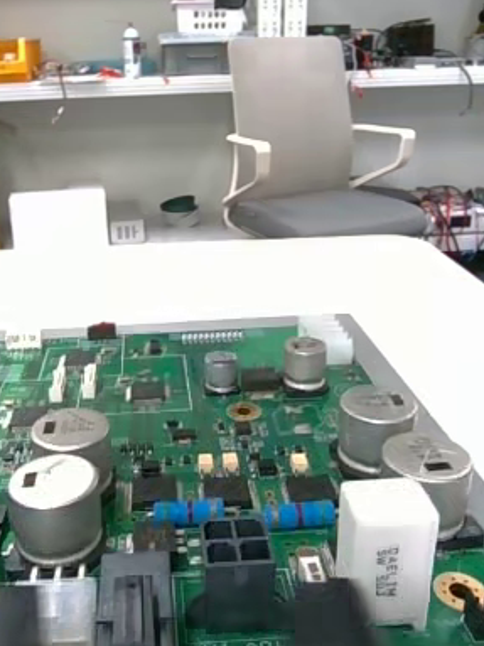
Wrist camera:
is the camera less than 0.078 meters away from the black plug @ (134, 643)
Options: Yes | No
No
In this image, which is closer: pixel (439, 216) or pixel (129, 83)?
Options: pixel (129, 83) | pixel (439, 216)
pixel (129, 83)
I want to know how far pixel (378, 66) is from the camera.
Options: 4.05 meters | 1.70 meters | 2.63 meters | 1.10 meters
2.63 meters
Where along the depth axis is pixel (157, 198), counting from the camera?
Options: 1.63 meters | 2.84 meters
2.84 meters
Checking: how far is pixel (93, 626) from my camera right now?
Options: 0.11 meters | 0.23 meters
0.11 meters
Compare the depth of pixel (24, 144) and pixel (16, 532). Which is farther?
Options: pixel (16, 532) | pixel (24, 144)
pixel (24, 144)
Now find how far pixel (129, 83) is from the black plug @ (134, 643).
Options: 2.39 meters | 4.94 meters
2.39 meters
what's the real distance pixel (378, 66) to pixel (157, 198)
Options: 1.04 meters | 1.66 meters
1.04 meters
